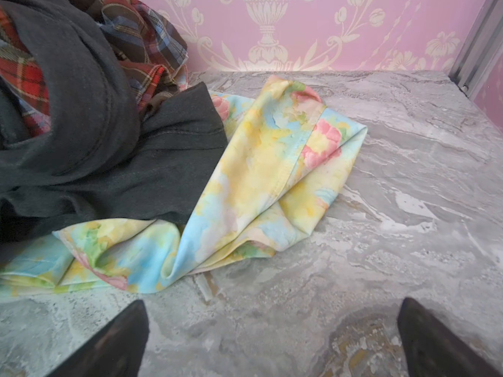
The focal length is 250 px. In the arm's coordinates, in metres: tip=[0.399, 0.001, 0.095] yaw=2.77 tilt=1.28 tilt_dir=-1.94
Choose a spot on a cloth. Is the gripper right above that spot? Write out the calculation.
Cloth: at (280, 174)
Going straight down, the gripper lands at: (269, 367)
Offset right in the picture ≈ 0.010 m
Offset up in the picture ≈ 0.109 m
Picture right, in the arm's axes = (cos(yaw), sin(yaw)) = (cos(2.77), sin(2.77)) = (-0.932, 0.363)
Picture up, in the arm's axes = (-sin(yaw), cos(yaw)) = (-0.363, -0.932)
Move = offset right × picture right + offset up × picture up = 0.010 × (-0.932, 0.363) + 0.109 × (-0.363, -0.932) = (-0.049, -0.098) m
New position = tip + move = (0.399, 0.001) + (-0.049, -0.098) = (0.350, -0.097) m
Length of the move = √((-0.049)² + (-0.098)²) = 0.110 m
Lined up (within 0.02 m)? 0.110 ≥ 0.02, so no
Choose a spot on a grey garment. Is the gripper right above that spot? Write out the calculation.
Grey garment: at (23, 185)
Going straight down, the gripper lands at: (269, 367)
Offset right in the picture ≈ -0.169 m
Offset up in the picture ≈ 0.089 m
Picture right, in the arm's axes = (cos(yaw), sin(yaw)) = (cos(2.77), sin(2.77)) = (-0.932, 0.363)
Picture up, in the arm's axes = (-sin(yaw), cos(yaw)) = (-0.363, -0.932)
Move = offset right × picture right + offset up × picture up = -0.169 × (-0.932, 0.363) + 0.089 × (-0.363, -0.932) = (0.125, -0.144) m
New position = tip + move = (0.399, 0.001) + (0.125, -0.144) = (0.524, -0.143) m
Length of the move = √(0.125² + (-0.144)²) = 0.191 m
Lined up (within 0.02 m)? 0.191 ≥ 0.02, so no
